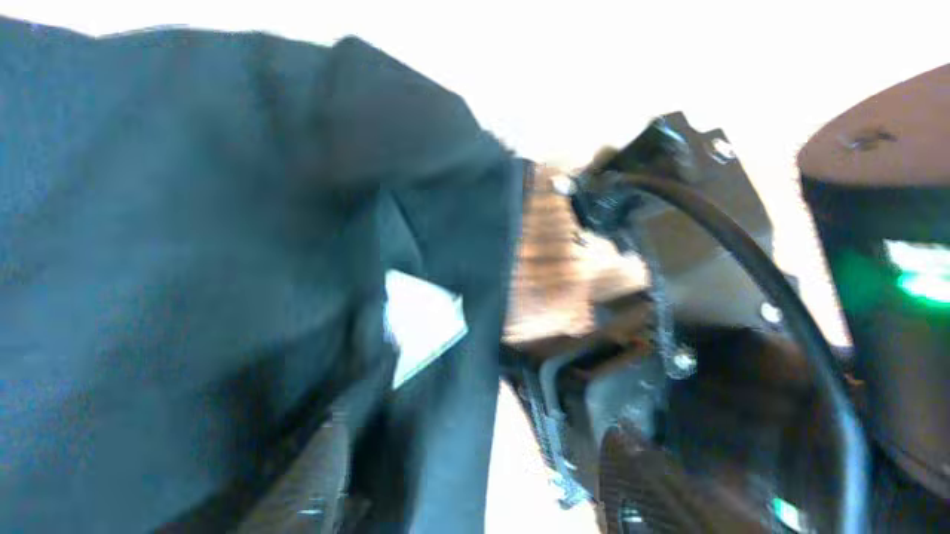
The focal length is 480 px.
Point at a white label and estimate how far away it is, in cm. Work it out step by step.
Position in the image: (426, 327)
Edges: (388, 329), (464, 321)
Apparent span = sqrt((464 - 388)**2 + (329 - 321)**2) = 76 px
Physical span ~ 3.8 cm
Depth = focal length * physical span / apparent span = 480 * 3.8 / 76 = 24.0 cm
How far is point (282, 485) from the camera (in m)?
0.067
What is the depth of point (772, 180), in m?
0.303
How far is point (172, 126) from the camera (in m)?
0.191
